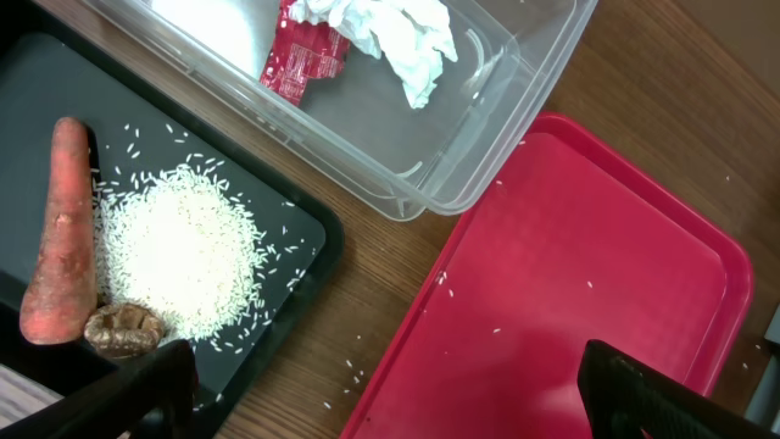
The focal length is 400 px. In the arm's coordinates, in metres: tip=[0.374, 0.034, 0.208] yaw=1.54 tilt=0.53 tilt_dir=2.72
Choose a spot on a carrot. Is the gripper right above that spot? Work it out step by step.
Carrot: pixel (61, 294)
Spot straight below the gripper: (330, 272)
Offset right in the picture ≈ -0.166 m
Offset up in the picture ≈ -0.009 m
Picture right, in the arm's axes = (cos(yaw), sin(yaw)) = (cos(1.54), sin(1.54)) = (0.031, 1.000)
Picture up, in the arm's axes = (-sin(yaw), cos(yaw)) = (-1.000, 0.031)
Move = offset right · picture right + offset up · picture up = -0.166 · (0.031, 1.000) + (-0.009) · (-1.000, 0.031) = (0.004, -0.166) m
New position = tip + move = (0.374, 0.034) + (0.004, -0.166) = (0.378, -0.132) m
Length of the move = √(0.004² + (-0.166)²) = 0.166 m
Lined up (within 0.02 m)? 0.166 ≥ 0.02, so no
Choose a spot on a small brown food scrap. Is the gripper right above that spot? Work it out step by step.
Small brown food scrap: pixel (123, 331)
Spot straight below the gripper: (330, 272)
Offset right in the picture ≈ -0.134 m
Offset up in the picture ≈ -0.034 m
Picture right, in the arm's axes = (cos(yaw), sin(yaw)) = (cos(1.54), sin(1.54)) = (0.031, 1.000)
Picture up, in the arm's axes = (-sin(yaw), cos(yaw)) = (-1.000, 0.031)
Move = offset right · picture right + offset up · picture up = -0.134 · (0.031, 1.000) + (-0.034) · (-1.000, 0.031) = (0.030, -0.135) m
New position = tip + move = (0.374, 0.034) + (0.030, -0.135) = (0.404, -0.101) m
Length of the move = √(0.030² + (-0.135)²) = 0.138 m
Lined up (within 0.02 m)? 0.138 ≥ 0.02, so no
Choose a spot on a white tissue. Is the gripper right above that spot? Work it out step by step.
White tissue: pixel (399, 28)
Spot straight below the gripper: (330, 272)
Offset right in the picture ≈ 0.045 m
Offset up in the picture ≈ 0.180 m
Picture right, in the arm's axes = (cos(yaw), sin(yaw)) = (cos(1.54), sin(1.54)) = (0.031, 1.000)
Picture up, in the arm's axes = (-sin(yaw), cos(yaw)) = (-1.000, 0.031)
Move = offset right · picture right + offset up · picture up = 0.045 · (0.031, 1.000) + 0.180 · (-1.000, 0.031) = (-0.179, 0.051) m
New position = tip + move = (0.374, 0.034) + (-0.179, 0.051) = (0.195, 0.085) m
Length of the move = √((-0.179)² + 0.051²) = 0.186 m
Lined up (within 0.02 m)? 0.186 ≥ 0.02, so no
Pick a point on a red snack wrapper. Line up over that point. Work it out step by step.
Red snack wrapper: pixel (310, 48)
Spot straight below the gripper: (330, 272)
Offset right in the picture ≈ -0.018 m
Offset up in the picture ≈ 0.163 m
Picture right, in the arm's axes = (cos(yaw), sin(yaw)) = (cos(1.54), sin(1.54)) = (0.031, 1.000)
Picture up, in the arm's axes = (-sin(yaw), cos(yaw)) = (-1.000, 0.031)
Move = offset right · picture right + offset up · picture up = -0.018 · (0.031, 1.000) + 0.163 · (-1.000, 0.031) = (-0.164, -0.013) m
New position = tip + move = (0.374, 0.034) + (-0.164, -0.013) = (0.210, 0.021) m
Length of the move = √((-0.164)² + (-0.013)²) = 0.165 m
Lined up before moving (within 0.02 m)? 0.165 ≥ 0.02, so no
